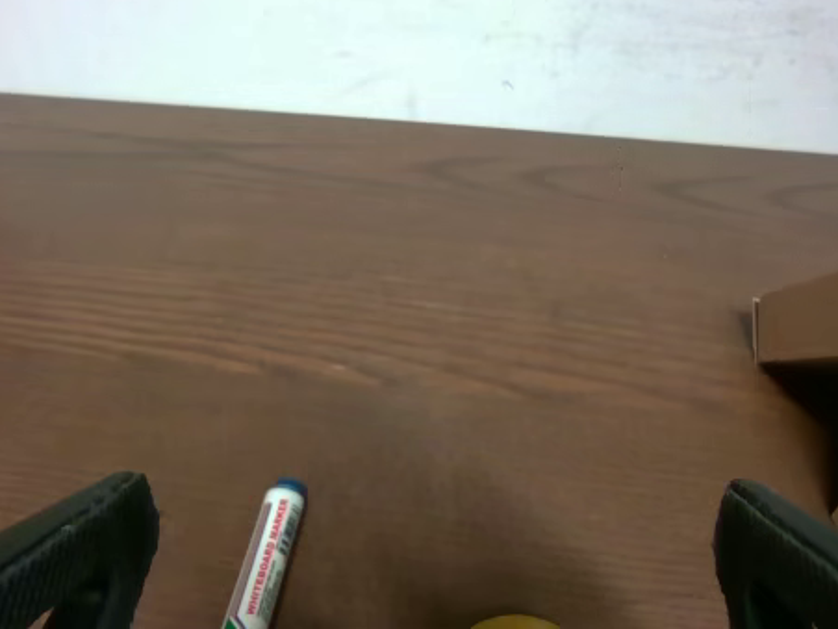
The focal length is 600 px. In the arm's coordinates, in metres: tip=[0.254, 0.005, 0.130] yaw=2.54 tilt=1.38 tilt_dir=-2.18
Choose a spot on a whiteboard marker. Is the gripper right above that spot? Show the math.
Whiteboard marker: pixel (275, 529)
Going straight down, the gripper lands: below the picture
Offset right in the picture ≈ -0.053 m
Offset up in the picture ≈ 0.074 m
Picture right, in the arm's axes = (cos(yaw), sin(yaw)) = (cos(2.54), sin(2.54)) = (-0.824, 0.566)
Picture up, in the arm's axes = (-sin(yaw), cos(yaw)) = (-0.566, -0.824)
Move = offset right × picture right + offset up × picture up = -0.053 × (-0.824, 0.566) + 0.074 × (-0.566, -0.824) = (0.002, -0.091) m
Target = tip + move = (0.254, 0.005) + (0.002, -0.091) = (0.256, -0.086) m
Distance to move = √(0.002² + (-0.091)²) = 0.091 m
Lined up (within 0.02 m)? 0.091 ≥ 0.02, so no
